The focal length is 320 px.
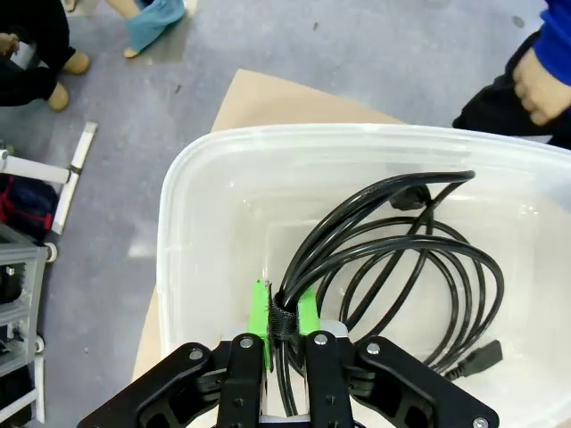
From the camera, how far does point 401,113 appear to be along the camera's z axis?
113.6 cm

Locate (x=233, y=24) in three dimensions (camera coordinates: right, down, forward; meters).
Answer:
(-0.219, -0.828, 1.190)

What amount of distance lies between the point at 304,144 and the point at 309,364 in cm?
11.8

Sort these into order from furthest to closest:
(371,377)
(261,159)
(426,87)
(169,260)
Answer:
(426,87), (261,159), (169,260), (371,377)

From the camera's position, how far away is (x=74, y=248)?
46.37 inches

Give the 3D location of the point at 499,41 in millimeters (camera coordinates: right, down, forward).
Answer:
(1029, -857, 1137)

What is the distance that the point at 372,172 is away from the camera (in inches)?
8.64

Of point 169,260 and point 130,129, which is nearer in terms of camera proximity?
point 169,260

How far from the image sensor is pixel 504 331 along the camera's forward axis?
25.7 centimetres

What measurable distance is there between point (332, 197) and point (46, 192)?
131.8cm

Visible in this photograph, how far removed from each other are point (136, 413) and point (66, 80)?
1727mm

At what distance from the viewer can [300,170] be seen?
0.22m

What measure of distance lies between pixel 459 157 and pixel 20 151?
1.83 metres

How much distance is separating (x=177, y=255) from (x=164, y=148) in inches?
44.22

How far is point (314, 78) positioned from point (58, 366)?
5.707 ft

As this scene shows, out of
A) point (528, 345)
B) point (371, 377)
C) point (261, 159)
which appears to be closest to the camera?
point (371, 377)

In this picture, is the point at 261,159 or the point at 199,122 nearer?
the point at 261,159

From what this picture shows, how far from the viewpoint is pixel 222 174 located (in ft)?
0.66

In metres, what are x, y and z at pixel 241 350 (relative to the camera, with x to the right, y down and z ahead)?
(-0.014, 0.043, 0.100)

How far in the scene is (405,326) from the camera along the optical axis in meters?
0.26

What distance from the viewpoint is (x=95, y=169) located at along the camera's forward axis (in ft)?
3.91

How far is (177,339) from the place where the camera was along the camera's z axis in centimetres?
17.0

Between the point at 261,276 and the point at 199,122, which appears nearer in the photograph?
the point at 261,276
